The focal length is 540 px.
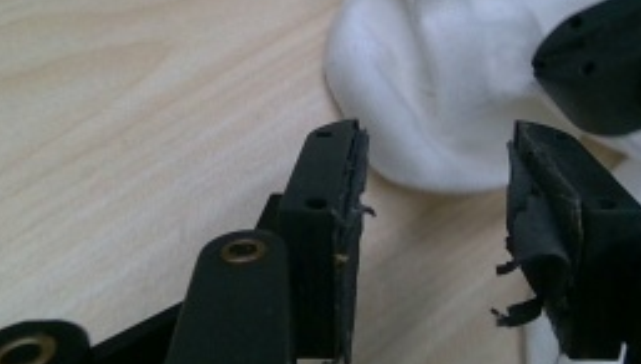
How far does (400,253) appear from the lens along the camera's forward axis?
12.8 centimetres

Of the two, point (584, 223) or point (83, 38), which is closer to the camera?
point (584, 223)

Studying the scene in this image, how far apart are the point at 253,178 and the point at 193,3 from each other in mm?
60

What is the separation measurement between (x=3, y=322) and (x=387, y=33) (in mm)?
102

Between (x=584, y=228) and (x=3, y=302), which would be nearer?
(x=584, y=228)

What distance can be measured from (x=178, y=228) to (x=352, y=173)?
0.200 feet

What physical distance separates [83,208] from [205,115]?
0.035m

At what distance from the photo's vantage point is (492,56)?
0.388 ft

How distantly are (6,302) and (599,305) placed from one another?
113 mm

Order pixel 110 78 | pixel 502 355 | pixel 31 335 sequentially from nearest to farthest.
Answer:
pixel 31 335 → pixel 502 355 → pixel 110 78

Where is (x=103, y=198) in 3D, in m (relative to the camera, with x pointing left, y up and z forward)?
(0.049, -0.003, 0.132)

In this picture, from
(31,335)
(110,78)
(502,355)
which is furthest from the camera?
(110,78)

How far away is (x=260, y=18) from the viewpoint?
0.517 ft

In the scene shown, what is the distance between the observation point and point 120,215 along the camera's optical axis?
130 millimetres

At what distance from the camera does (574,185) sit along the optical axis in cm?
6.9

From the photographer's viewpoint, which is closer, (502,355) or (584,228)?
(584,228)

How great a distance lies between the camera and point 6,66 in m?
0.147

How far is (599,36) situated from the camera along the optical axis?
10.0 cm

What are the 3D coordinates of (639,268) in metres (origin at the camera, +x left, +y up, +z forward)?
(-0.040, -0.011, 0.063)

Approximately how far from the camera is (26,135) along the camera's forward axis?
0.453ft

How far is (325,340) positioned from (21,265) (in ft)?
0.271

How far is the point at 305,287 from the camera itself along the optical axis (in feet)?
0.232

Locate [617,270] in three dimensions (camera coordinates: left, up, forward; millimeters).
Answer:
(-37, -11, 65)
